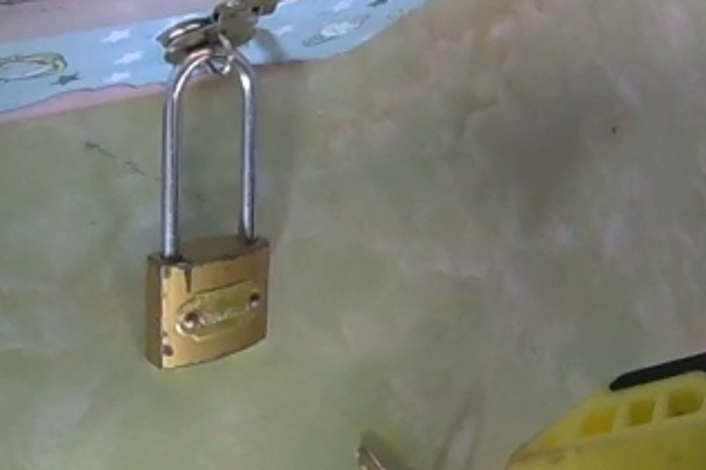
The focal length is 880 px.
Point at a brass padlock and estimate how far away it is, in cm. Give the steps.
Location: (206, 286)
Edge pixels: (205, 361), (216, 45)
Apparent size = sqrt((216 - 205)^2 + (361 - 45)^2) = 316 px
Real size: about 7.3 cm
Distance = focal length * real size / apparent size = 880 * 7.3 / 316 = 20.3 cm
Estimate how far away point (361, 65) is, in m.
0.280
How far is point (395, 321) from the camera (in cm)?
25.5
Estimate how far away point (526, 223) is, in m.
0.305
